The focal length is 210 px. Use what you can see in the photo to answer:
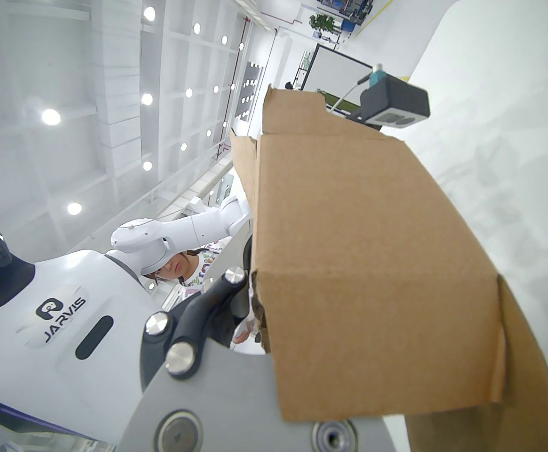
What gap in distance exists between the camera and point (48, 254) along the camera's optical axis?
11.958ft

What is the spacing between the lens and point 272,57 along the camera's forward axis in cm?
575.4

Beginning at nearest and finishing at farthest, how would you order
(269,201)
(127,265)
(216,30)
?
(269,201) < (127,265) < (216,30)

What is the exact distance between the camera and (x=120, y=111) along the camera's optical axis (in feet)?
13.398

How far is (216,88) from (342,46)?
12.427ft

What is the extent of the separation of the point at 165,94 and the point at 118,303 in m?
5.627

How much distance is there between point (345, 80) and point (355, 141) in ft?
5.118

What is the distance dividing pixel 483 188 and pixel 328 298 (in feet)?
0.845

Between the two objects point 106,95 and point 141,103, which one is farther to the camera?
point 141,103

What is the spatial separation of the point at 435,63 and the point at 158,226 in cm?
69.0

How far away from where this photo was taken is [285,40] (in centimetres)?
535.2

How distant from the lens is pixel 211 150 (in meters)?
7.015

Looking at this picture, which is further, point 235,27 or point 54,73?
point 235,27

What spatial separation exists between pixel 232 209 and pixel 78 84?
480.3 cm

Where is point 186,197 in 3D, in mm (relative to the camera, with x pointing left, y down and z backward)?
(2548, -523, -6207)

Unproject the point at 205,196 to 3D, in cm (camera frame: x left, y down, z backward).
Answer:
(203.2, -60.1, -649.5)

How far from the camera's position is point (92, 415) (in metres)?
0.262

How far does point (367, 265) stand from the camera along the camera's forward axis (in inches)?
2.47

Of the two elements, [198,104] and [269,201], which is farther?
[198,104]

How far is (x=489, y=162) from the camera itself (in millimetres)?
200

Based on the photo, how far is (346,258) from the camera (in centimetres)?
6.4

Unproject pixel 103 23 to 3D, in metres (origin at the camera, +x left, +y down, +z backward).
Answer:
(2.737, -3.159, -3.018)

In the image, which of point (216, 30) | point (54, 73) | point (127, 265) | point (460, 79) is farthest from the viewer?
point (216, 30)
